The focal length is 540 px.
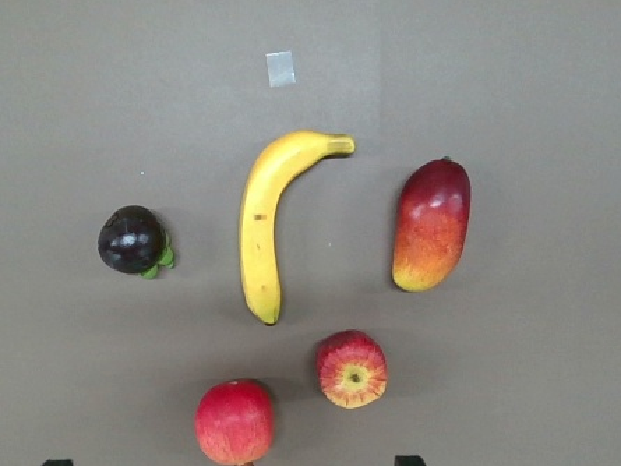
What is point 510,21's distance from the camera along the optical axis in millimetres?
514

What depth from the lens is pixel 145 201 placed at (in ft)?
1.69

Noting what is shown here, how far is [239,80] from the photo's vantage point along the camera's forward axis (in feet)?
1.67

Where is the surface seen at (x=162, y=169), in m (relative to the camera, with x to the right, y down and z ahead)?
(-0.142, -0.060, 0.514)

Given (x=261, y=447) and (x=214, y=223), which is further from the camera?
(x=214, y=223)

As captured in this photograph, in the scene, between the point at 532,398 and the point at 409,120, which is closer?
the point at 409,120

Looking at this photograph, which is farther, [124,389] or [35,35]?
[124,389]

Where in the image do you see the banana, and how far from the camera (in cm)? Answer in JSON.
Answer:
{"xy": [265, 218], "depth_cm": 48.7}

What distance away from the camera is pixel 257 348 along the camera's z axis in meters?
0.54

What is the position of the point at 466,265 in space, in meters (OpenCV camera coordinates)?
(0.151, 0.033, 0.537)

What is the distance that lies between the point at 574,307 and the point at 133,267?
42.6cm

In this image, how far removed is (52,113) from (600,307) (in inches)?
22.20

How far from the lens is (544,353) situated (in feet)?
1.81

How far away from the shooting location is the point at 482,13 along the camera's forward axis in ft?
1.68

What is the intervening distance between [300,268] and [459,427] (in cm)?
23.4

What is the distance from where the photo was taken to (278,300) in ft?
1.66

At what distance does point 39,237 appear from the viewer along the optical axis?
1.688 ft

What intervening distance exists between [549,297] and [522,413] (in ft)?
0.40
